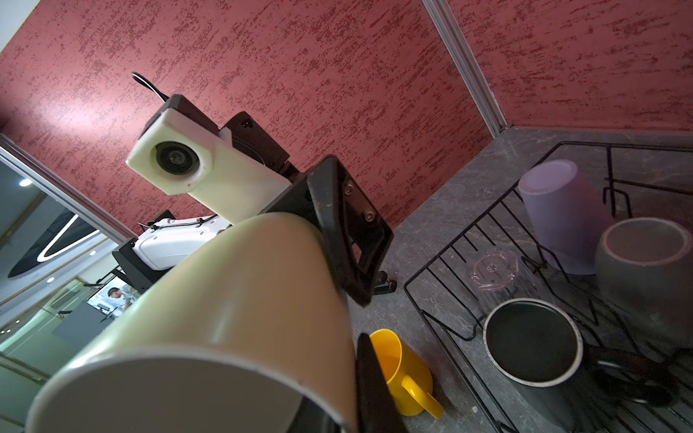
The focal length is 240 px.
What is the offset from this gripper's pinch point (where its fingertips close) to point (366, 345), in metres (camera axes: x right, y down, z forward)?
(0.008, -0.007, -0.010)

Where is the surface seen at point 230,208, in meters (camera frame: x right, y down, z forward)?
(-0.075, -0.002, 0.161)

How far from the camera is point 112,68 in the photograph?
0.57 metres

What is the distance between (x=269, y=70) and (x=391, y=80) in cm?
32.8

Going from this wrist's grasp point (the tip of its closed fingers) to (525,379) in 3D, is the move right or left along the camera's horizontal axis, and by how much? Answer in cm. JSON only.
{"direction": "right", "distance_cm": 16.3}

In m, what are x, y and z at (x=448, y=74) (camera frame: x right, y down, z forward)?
(0.306, -0.367, 0.697)

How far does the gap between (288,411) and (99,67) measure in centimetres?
82.5

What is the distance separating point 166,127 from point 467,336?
460 millimetres

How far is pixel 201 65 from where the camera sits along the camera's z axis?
59.9 cm

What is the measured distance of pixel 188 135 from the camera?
0.427 ft

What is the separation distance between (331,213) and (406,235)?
603 millimetres

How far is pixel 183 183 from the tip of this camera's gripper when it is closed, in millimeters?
124

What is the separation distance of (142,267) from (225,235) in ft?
1.22

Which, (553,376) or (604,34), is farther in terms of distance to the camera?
(604,34)

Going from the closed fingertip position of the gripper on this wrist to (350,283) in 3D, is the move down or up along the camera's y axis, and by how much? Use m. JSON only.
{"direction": "up", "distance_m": 0.025}

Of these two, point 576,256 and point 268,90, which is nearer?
point 576,256

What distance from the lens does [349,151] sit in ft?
2.37

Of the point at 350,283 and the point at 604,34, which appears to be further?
the point at 604,34

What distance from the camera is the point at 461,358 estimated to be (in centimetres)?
37.9

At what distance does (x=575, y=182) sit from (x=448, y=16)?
0.56m

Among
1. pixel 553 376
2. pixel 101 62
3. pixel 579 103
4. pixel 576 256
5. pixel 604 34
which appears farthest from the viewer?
pixel 101 62

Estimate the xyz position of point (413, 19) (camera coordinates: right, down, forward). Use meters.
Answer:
(0.186, -0.473, 0.638)

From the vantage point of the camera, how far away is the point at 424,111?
0.72m

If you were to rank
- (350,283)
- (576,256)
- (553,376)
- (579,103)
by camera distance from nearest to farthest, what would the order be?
1. (350,283)
2. (553,376)
3. (576,256)
4. (579,103)

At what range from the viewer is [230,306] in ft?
0.19

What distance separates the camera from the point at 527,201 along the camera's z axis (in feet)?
1.03

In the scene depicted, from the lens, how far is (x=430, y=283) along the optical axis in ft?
1.70
